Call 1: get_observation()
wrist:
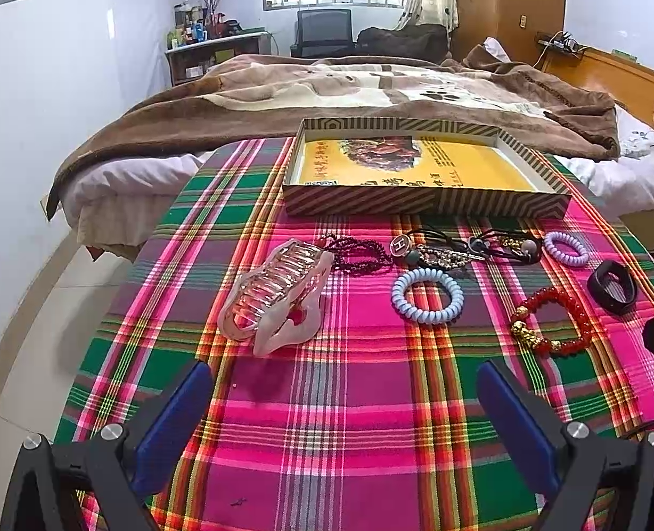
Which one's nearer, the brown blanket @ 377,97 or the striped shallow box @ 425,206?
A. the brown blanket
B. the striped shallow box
B

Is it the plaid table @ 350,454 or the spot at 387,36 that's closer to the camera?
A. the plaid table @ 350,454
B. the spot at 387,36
A

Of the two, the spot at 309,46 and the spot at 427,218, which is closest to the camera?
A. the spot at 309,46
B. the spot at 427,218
B

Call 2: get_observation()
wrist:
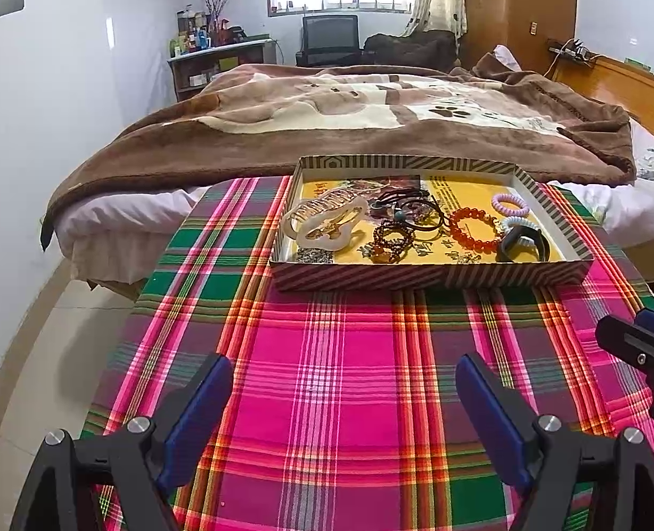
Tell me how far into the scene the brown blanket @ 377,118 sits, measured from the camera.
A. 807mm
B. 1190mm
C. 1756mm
A

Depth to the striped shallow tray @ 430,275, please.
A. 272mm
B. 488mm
A

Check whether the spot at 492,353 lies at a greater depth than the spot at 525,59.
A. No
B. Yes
A

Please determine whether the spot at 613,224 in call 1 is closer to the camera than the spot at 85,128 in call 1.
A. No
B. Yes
B

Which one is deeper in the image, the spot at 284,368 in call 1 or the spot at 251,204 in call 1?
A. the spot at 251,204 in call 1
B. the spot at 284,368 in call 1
A

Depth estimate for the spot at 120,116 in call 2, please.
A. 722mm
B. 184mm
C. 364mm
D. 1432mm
D

